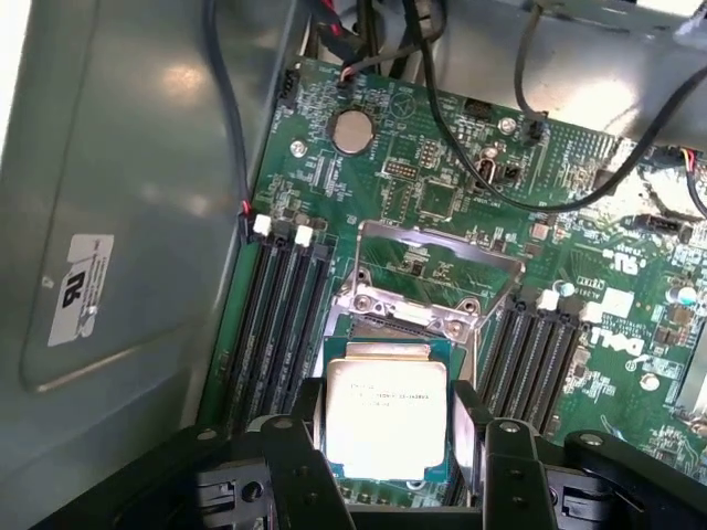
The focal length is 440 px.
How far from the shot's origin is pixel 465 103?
205 millimetres

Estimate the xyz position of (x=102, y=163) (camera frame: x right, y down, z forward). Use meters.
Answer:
(-0.065, -0.027, 0.111)

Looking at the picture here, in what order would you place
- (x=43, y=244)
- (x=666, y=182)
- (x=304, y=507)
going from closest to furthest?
(x=304, y=507)
(x=43, y=244)
(x=666, y=182)

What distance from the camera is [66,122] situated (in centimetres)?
9.6

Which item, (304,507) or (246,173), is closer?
(304,507)

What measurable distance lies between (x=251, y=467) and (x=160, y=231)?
3.54 inches

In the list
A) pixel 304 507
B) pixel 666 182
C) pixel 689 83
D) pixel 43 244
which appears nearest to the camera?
pixel 304 507

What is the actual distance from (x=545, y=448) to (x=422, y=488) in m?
0.14

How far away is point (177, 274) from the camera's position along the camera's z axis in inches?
6.73

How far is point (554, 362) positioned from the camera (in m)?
0.21

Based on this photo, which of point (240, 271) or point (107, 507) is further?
point (240, 271)

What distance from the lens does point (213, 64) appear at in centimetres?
15.0

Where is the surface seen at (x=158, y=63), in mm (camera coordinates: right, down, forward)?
(-55, -58, 122)

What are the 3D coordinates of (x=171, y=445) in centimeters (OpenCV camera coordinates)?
(-4.0, 3.9, 9.6)

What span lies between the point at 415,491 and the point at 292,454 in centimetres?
16.1

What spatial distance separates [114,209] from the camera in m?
0.12

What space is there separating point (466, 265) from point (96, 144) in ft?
0.54

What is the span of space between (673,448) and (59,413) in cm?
26.2

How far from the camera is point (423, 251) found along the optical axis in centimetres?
21.7

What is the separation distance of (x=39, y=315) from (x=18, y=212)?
0.03 metres

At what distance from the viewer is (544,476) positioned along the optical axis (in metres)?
0.08

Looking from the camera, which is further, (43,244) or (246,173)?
(246,173)

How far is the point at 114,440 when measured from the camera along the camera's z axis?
0.16m
